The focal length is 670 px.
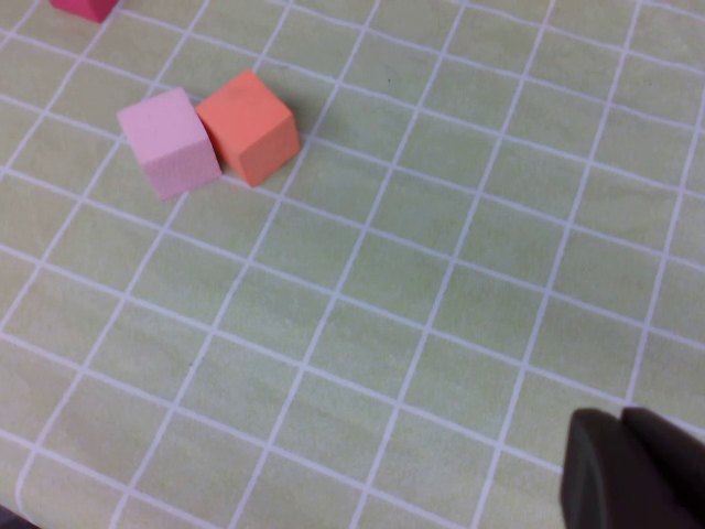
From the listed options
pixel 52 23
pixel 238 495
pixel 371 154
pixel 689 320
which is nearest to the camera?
pixel 238 495

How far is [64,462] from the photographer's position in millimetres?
299

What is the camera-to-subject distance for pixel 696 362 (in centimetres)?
31.4

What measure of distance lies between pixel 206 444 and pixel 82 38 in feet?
0.815

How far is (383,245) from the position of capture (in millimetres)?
339

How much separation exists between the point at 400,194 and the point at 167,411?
15.8 cm

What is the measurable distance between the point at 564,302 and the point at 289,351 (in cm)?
13.5

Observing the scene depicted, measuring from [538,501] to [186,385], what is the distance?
16.5 cm

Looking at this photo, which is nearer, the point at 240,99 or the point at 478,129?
the point at 240,99

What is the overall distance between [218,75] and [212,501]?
0.230 metres

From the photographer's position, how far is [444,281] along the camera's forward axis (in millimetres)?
331

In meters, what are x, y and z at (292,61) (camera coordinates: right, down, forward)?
(-0.033, -0.125, 0.383)

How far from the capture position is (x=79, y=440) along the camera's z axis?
0.303 meters

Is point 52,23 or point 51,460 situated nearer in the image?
point 51,460

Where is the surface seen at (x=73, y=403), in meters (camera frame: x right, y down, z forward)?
(-0.127, 0.057, 0.309)

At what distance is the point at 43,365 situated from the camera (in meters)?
0.316

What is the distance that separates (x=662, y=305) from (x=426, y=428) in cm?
13.0

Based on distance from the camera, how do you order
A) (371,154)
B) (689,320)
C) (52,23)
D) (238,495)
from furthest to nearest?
(52,23)
(371,154)
(689,320)
(238,495)

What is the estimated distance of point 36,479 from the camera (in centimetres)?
29.6

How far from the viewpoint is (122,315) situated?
325 millimetres

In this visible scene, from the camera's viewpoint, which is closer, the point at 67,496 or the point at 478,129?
the point at 67,496

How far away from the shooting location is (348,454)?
0.299m

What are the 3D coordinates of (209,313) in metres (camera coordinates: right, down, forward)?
(-0.068, 0.017, 0.325)
